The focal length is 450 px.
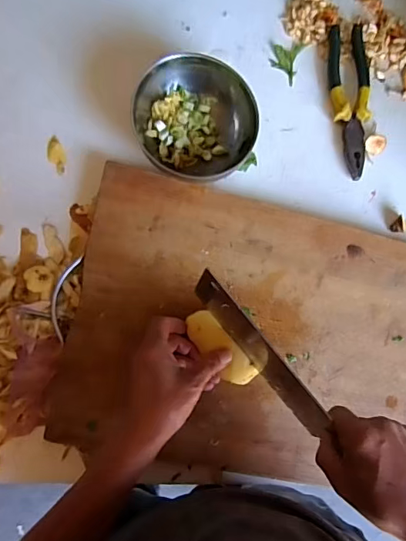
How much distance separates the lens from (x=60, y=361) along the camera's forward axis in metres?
0.520

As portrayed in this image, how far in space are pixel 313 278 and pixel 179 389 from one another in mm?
234

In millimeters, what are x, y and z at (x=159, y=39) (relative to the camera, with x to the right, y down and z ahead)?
(-50, -282, 645)

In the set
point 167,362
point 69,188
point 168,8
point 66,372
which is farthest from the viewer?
point 168,8

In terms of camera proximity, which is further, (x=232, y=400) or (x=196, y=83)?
(x=196, y=83)

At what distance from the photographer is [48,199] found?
0.587 metres

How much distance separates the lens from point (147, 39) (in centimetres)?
64.3

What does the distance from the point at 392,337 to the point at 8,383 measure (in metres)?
0.475

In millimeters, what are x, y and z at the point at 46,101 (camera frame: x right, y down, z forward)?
(-183, -192, 611)

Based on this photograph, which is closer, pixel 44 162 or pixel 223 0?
pixel 44 162

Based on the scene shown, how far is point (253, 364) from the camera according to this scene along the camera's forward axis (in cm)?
48.7

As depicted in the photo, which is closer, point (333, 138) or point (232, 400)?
point (232, 400)

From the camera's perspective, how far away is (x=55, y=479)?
1.691ft

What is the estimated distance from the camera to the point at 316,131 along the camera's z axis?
2.067ft

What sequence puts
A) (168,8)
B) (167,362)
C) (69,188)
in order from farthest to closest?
(168,8), (69,188), (167,362)

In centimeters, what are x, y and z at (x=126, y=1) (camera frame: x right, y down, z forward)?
(-9.0, -32.4, 65.0)

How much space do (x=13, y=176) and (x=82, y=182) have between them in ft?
0.260

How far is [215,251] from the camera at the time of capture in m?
0.566

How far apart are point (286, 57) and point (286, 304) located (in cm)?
32.9

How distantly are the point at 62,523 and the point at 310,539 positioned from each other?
23.4 centimetres

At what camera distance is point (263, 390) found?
536 mm

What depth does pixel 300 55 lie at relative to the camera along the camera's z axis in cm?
65.0

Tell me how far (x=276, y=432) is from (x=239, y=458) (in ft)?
0.180
